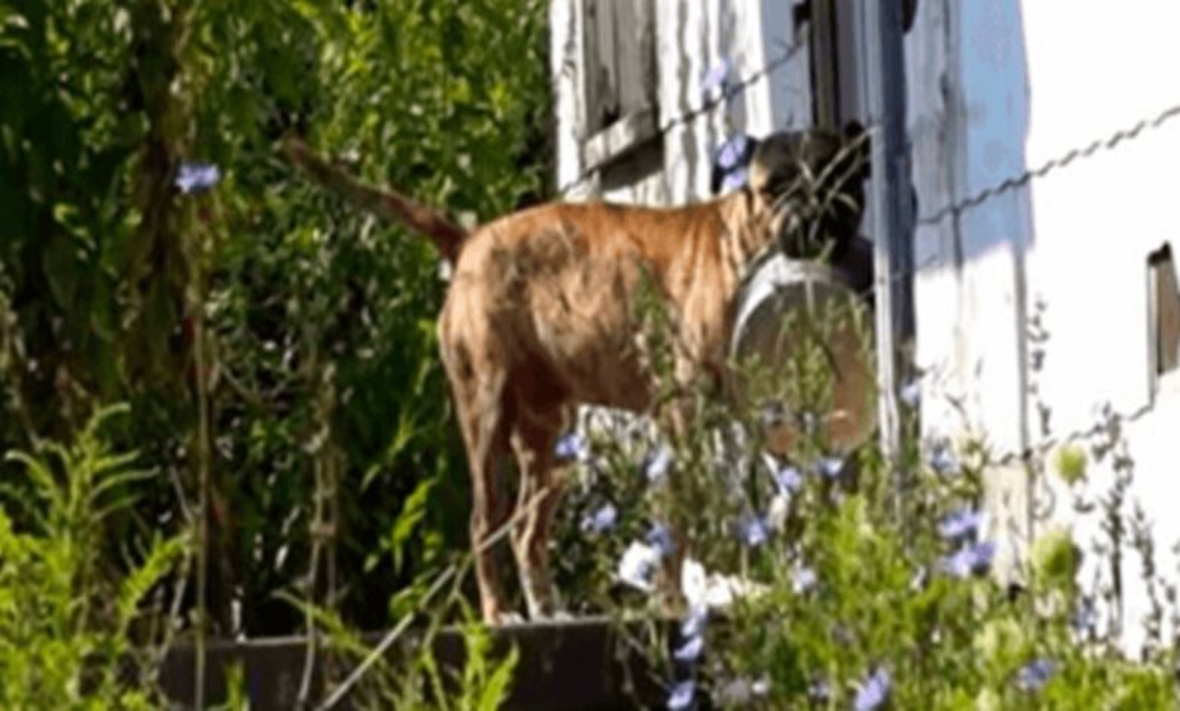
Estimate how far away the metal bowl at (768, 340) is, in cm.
1661.8
